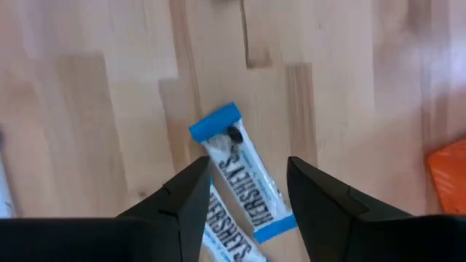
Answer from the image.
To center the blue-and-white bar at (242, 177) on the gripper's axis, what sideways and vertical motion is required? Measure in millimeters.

Left 4 millimeters, then down 26 millimeters.

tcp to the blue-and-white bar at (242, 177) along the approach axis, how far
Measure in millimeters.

36 millimeters.

